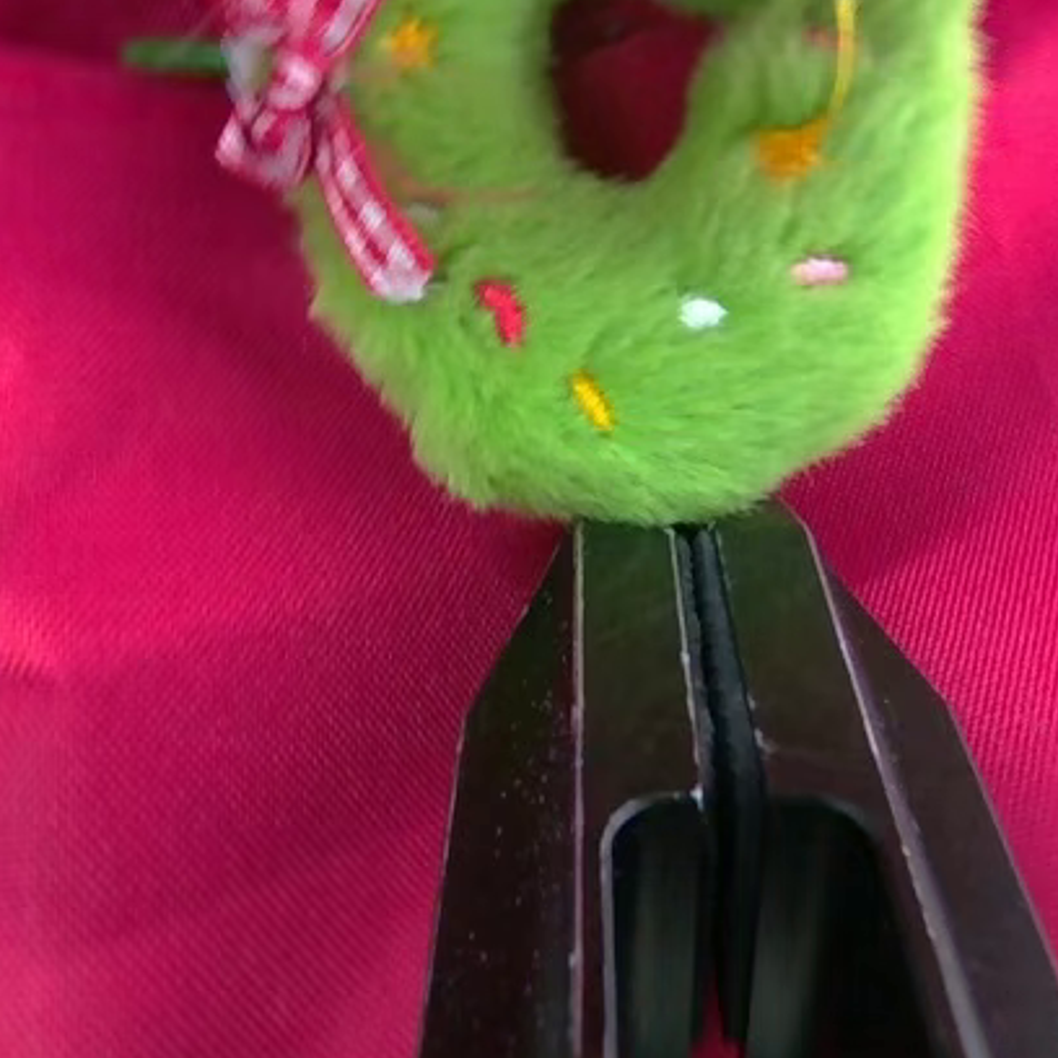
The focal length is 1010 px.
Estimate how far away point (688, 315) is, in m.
0.074
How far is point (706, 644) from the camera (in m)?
0.068
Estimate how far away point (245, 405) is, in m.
0.099
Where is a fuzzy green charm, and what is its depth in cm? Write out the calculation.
Pixel: (646, 348)
Edges: (374, 156), (964, 184)
Apparent size = √((964 − 374)² + (184 − 156)²) = 591 px
Actual size ≈ 4.5 cm
Depth = focal length × actual size / apparent size = 1010 × 4.5 / 591 = 7.7 cm
